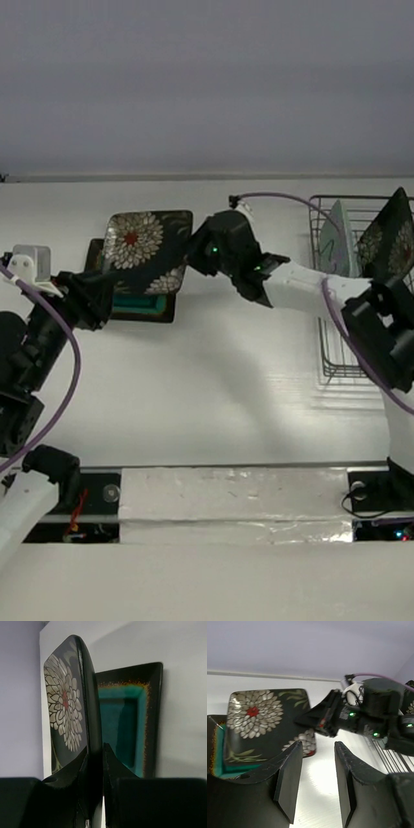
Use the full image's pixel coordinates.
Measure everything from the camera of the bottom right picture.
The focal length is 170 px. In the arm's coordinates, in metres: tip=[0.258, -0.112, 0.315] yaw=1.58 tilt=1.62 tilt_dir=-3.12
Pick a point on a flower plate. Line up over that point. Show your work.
Flower plate: pixel (266, 723)
Spot straight below the gripper: (272, 822)
Error right in the image ≈ -0.060 m
Error up in the image ≈ 0.173 m
Image right, in the arm's axes = (cos(yaw), sin(yaw)) = (cos(1.58), sin(1.58)) = (-0.009, 1.000)
Image up, in the arm's axes = (-sin(yaw), cos(yaw)) = (-1.000, -0.009)
Move = error right × image right + error up × image up = -0.060 × (-0.009, 1.000) + 0.173 × (-1.000, -0.009) = (-0.172, -0.062) m
New position = tip + move = (0.258, -0.112) + (-0.172, -0.062) = (0.086, -0.174) m
Distance to move = √((-0.172)² + (-0.062)²) = 0.183 m
Lined up already (within 0.02 m)? 0.183 ≥ 0.02, so no
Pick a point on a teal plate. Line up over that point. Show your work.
Teal plate: pixel (214, 749)
Spot straight below the gripper: (272, 822)
Error right in the image ≈ -0.162 m
Error up in the image ≈ 0.132 m
Image right, in the arm's axes = (cos(yaw), sin(yaw)) = (cos(1.58), sin(1.58)) = (-0.009, 1.000)
Image up, in the arm's axes = (-sin(yaw), cos(yaw)) = (-1.000, -0.009)
Move = error right × image right + error up × image up = -0.162 × (-0.009, 1.000) + 0.132 × (-1.000, -0.009) = (-0.131, -0.163) m
New position = tip + move = (0.258, -0.112) + (-0.131, -0.163) = (0.127, -0.275) m
Distance to move = √((-0.131)² + (-0.163)²) = 0.209 m
Lined up already (within 0.02 m)? 0.209 ≥ 0.02, so no
